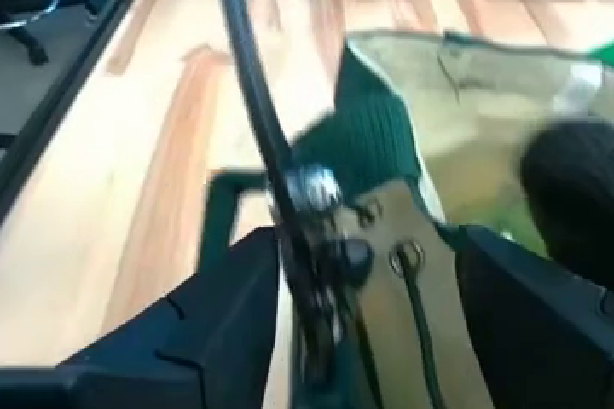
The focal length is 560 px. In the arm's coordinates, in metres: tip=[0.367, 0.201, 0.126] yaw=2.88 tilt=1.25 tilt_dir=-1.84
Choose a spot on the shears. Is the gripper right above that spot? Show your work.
Shears: pixel (323, 266)
Spot straight below the gripper: (379, 254)
Error right in the image ≈ -0.011 m
Error up in the image ≈ -0.006 m
Image right, in the arm's axes = (cos(yaw), sin(yaw)) = (cos(2.88), sin(2.88)) = (-0.966, 0.259)
Image up, in the arm's axes = (-sin(yaw), cos(yaw)) = (-0.259, -0.966)
Move = error right × image right + error up × image up = -0.011 × (-0.966, 0.259) + (-0.006) × (-0.259, -0.966) = (0.012, 0.003) m
New position = tip + move = (0.367, 0.201) + (0.012, 0.003) = (0.379, 0.204) m
Length of the move = √(0.012² + 0.003²) = 0.012 m
Lined up (within 0.02 m)? 0.012 < 0.02, so yes
